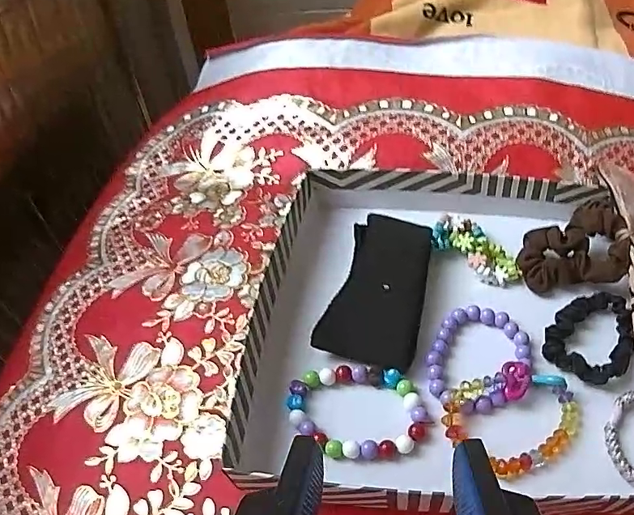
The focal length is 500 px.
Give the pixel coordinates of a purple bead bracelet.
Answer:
(477,342)

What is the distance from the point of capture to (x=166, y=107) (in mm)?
742

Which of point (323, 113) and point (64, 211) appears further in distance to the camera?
point (64, 211)

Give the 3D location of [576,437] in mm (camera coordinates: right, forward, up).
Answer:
(141, 233, -96)

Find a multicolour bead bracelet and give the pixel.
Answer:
(359, 414)

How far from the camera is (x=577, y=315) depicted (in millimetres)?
275

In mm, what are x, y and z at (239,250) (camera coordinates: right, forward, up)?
(-58, 372, 6)

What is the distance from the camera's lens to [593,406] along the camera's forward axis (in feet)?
0.801

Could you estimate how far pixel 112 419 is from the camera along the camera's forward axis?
0.285 metres

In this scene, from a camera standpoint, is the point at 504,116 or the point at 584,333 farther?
the point at 504,116

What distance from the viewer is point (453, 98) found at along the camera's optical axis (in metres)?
0.422

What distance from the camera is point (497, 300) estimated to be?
0.306 meters

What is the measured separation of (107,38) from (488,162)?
52.0cm

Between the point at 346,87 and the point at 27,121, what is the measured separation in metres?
0.356

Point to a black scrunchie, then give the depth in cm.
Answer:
(590,342), 27.3 cm

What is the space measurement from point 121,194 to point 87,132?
0.719 ft

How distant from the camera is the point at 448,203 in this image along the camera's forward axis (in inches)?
14.28

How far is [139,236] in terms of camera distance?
404 mm

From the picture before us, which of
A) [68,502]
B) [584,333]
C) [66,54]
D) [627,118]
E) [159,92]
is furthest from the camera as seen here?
[159,92]

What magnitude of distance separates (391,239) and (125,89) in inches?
20.44

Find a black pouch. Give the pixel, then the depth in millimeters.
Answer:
(376, 301), 282 millimeters
